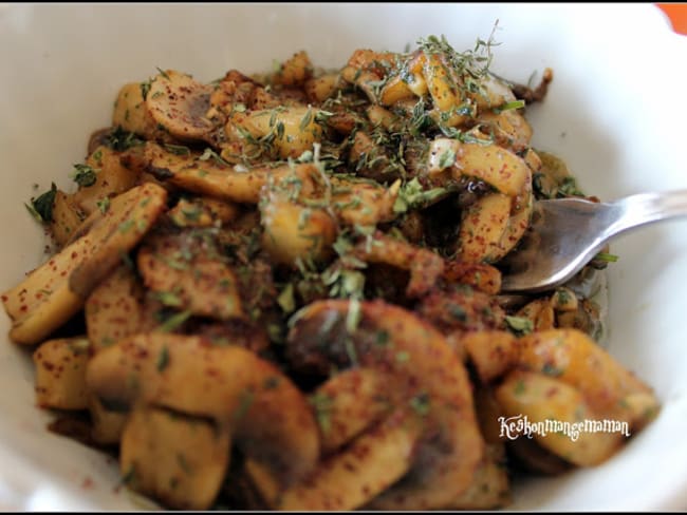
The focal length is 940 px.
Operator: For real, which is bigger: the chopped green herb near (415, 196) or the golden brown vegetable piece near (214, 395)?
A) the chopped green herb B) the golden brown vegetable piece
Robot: B
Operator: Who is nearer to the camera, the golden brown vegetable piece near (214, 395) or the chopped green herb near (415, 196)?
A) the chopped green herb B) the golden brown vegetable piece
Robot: B
